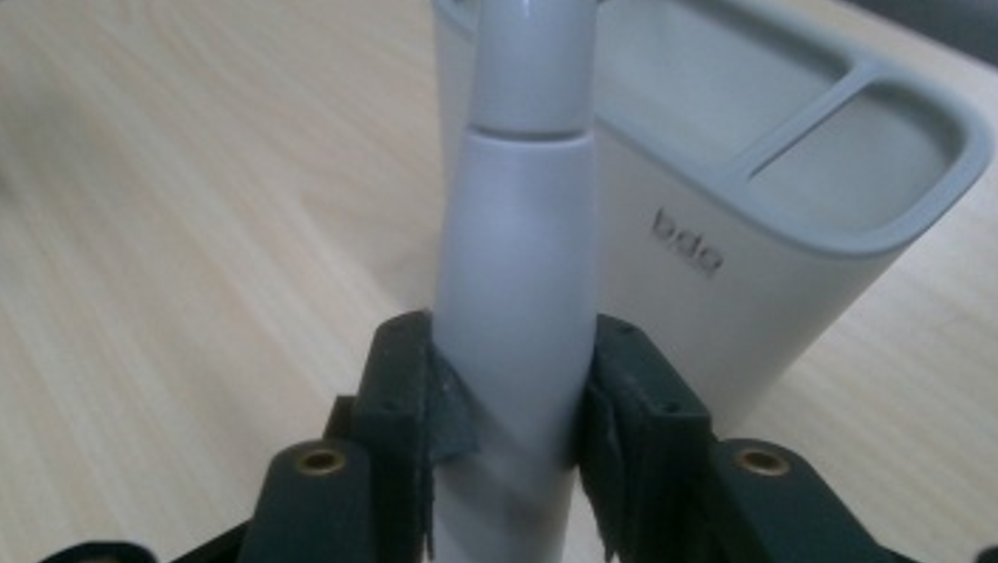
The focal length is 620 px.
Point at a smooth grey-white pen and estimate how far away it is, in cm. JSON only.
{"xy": [515, 335], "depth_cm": 8.3}
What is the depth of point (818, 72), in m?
0.175
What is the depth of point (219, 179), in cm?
30.3
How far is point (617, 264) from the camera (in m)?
0.177
